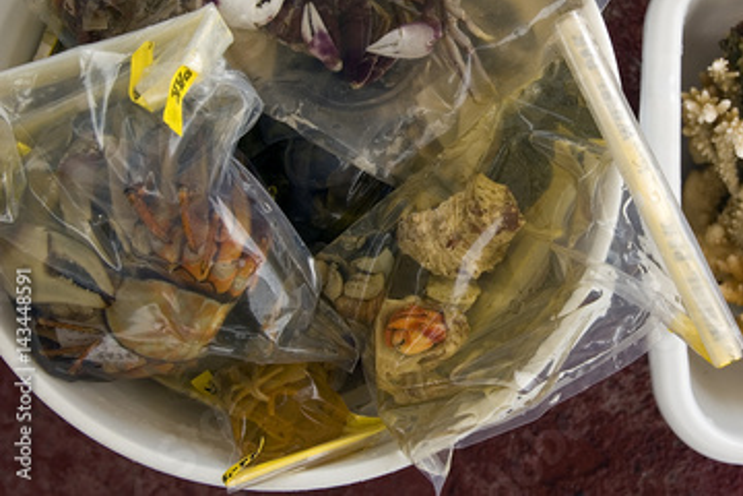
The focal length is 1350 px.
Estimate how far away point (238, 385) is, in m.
0.696
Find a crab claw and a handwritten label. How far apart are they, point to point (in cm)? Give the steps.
Crab claw: at (248, 1), depth ≈ 65.5 cm
Handwritten label: at (178, 98), depth ≈ 62.1 cm
Offset in the image plane ≈ 5.5 cm
Depth offset = 65.5 − 62.1 = 3.4 cm
Distance = √(offset in the image plane² + depth offset²) = √(5.5² + 3.4²) = 6.5 cm
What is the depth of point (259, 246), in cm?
65.5
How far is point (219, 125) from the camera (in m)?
0.642
